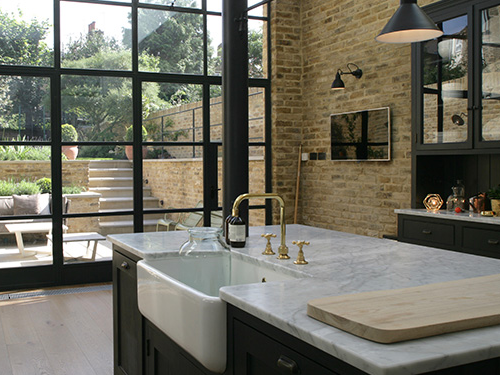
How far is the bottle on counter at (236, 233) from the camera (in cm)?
247.1
